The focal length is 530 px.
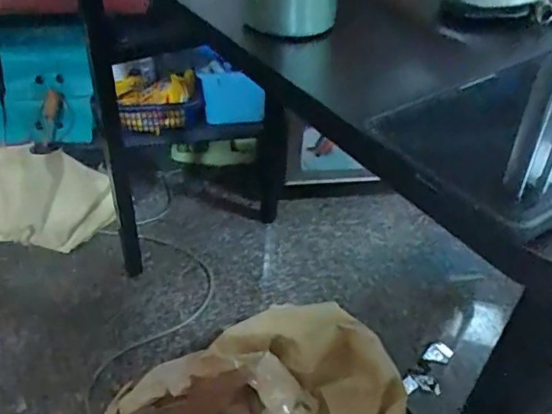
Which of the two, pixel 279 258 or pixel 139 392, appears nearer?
pixel 139 392

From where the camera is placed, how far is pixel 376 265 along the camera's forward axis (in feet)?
3.84

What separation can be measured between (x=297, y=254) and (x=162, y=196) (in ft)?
1.25

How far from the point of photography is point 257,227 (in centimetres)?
129.8

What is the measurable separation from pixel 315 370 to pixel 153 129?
0.73m

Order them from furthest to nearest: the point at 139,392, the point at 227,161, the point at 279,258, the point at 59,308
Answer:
the point at 227,161, the point at 279,258, the point at 59,308, the point at 139,392

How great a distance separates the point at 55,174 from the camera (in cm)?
110.5

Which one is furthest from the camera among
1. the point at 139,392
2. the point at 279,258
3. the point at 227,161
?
the point at 227,161

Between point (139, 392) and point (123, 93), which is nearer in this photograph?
point (139, 392)

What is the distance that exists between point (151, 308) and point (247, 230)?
0.31 meters

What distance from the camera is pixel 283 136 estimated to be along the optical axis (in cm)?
133.6

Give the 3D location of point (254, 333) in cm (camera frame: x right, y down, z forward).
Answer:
(-3.8, 21.8, 91.0)

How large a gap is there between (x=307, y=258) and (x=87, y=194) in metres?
0.51

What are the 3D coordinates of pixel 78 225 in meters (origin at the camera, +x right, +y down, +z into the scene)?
(-0.438, 0.042, 1.158)

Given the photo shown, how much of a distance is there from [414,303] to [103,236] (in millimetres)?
704

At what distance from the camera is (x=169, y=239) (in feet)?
4.05

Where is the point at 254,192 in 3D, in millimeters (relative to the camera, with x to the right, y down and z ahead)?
(-57, -37, 1369)

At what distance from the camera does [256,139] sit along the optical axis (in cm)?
141.9

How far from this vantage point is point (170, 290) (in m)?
1.13

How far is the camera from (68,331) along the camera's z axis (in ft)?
3.42

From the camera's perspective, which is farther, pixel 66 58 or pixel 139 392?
pixel 66 58

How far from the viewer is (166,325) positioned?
1051 millimetres

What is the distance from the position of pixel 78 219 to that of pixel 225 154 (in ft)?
1.47
